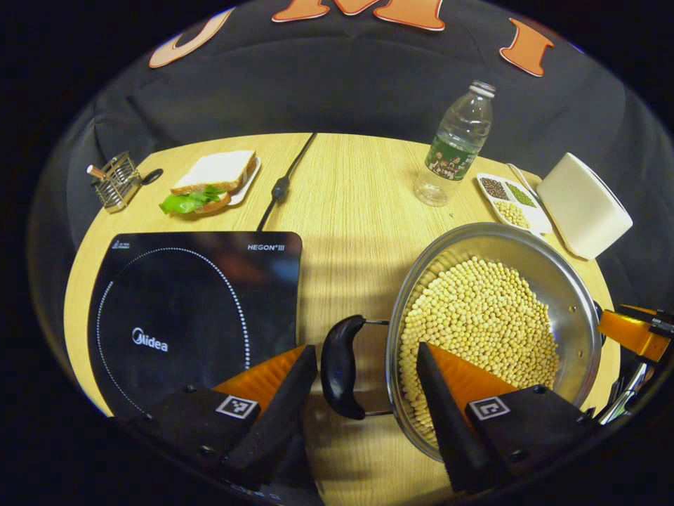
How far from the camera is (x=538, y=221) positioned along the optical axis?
25.9 centimetres

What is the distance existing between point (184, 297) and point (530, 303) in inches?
13.69

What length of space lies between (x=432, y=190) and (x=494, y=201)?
11.6 cm

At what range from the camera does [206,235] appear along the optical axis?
18.6 cm

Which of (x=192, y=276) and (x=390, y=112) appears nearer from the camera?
(x=192, y=276)

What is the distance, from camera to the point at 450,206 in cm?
27.9

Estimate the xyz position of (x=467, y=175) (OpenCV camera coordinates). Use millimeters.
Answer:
(234, -164, 336)

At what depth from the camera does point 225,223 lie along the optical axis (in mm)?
249

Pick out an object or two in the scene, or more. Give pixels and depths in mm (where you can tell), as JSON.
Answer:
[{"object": "desk", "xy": [351, 204], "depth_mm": 270}, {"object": "holder", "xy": [116, 184]}, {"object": "induction cooktop", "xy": [196, 294], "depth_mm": 152}, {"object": "pot", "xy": [551, 270], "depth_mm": 168}]

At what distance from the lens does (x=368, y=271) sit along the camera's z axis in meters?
0.213

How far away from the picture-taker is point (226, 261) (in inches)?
6.76

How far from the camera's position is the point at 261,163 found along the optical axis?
0.328m

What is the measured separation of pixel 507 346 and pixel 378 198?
0.251 m

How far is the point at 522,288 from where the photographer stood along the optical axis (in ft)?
0.621

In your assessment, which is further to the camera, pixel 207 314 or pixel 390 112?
pixel 390 112

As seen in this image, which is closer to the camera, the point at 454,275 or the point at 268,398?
the point at 268,398

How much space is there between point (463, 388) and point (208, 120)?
0.640 m

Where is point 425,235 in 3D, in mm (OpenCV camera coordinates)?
(102, -23, 243)
